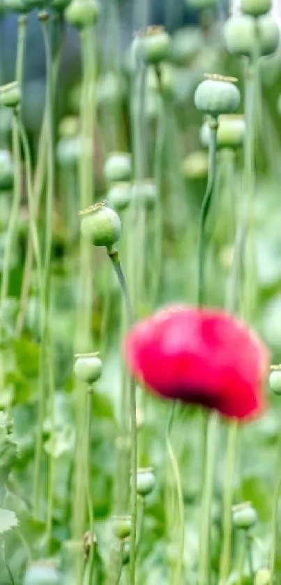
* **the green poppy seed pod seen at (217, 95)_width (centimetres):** 3.4
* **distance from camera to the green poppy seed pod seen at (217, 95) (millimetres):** 1284
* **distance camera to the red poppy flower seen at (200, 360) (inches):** 37.1
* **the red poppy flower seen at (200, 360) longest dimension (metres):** 0.081
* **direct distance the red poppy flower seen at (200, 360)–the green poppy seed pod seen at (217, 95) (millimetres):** 392
